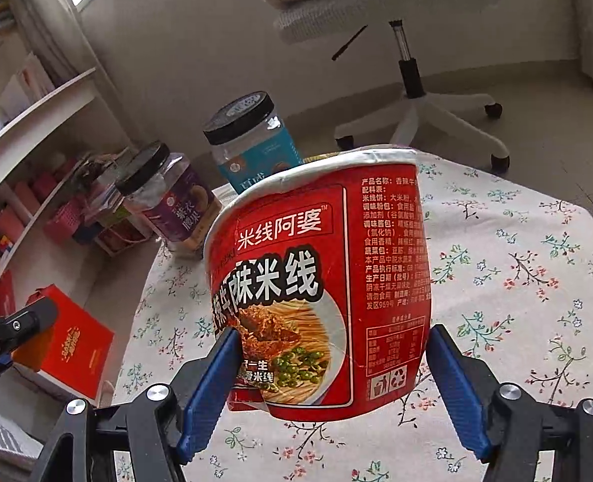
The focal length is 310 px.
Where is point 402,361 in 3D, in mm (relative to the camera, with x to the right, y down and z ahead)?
(34, 40, 92)

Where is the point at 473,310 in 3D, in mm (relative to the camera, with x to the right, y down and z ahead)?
(150, 59, 227)

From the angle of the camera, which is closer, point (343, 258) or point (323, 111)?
point (343, 258)

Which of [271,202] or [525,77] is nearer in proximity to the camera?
[271,202]

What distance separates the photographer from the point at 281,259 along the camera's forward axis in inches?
3.91

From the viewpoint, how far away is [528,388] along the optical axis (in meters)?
0.161

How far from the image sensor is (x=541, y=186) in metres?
0.569

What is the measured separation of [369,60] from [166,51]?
81.0 centimetres

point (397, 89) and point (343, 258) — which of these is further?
point (397, 89)

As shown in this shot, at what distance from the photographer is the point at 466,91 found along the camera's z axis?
1.021 metres

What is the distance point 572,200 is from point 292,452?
2.502 ft

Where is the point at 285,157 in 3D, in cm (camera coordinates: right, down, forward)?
(-1.5, -10.1, 36.6)

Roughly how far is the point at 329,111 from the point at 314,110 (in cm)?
6.3

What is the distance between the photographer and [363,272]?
9.0cm

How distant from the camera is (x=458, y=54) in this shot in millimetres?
952

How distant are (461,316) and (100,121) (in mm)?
1464

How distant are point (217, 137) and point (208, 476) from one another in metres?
0.361

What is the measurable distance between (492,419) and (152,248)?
1267mm

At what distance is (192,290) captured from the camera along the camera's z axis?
0.407 meters

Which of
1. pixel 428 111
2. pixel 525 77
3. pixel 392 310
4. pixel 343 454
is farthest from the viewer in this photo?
pixel 525 77

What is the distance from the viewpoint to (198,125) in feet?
4.087

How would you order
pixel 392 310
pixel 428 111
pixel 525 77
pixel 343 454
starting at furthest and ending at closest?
1. pixel 525 77
2. pixel 428 111
3. pixel 343 454
4. pixel 392 310

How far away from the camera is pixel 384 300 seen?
0.295 ft
